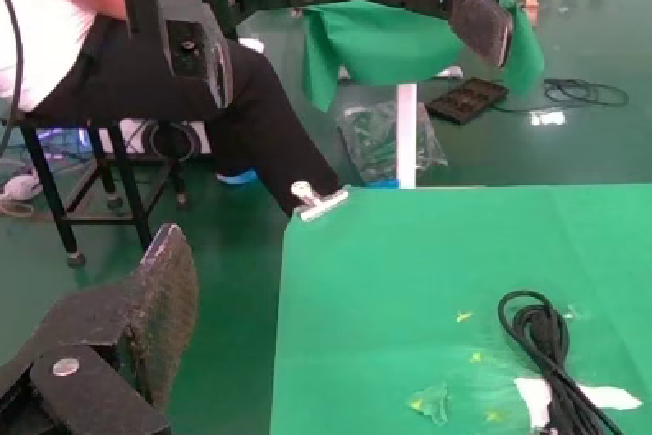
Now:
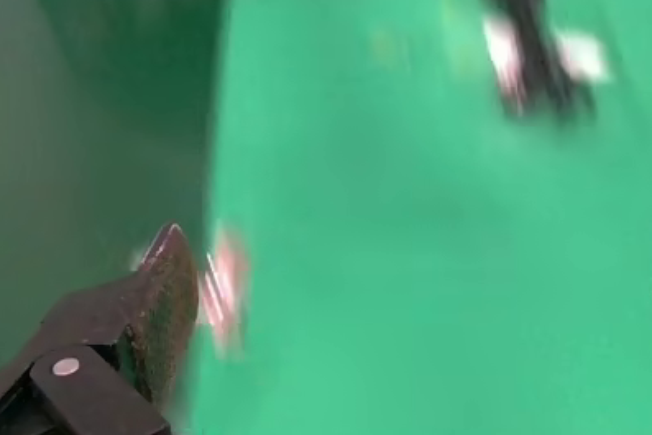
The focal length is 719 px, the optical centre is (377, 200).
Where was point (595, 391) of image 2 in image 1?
out of view
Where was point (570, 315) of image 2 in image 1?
out of view
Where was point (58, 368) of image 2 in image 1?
on the gripper
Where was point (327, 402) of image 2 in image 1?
out of view
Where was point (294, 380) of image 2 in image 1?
out of view
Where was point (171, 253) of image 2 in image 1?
on the gripper
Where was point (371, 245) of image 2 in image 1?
out of view
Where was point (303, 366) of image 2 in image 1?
out of view
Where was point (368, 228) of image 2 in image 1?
out of view
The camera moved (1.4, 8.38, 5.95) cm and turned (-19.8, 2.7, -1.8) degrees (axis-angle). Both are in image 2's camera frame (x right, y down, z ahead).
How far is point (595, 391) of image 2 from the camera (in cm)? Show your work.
In image 1: out of view, so can't triangulate
Depth ≈ 43.6 cm
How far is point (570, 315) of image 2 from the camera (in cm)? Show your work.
In image 1: out of view, so can't triangulate
Depth ≈ 46.7 cm
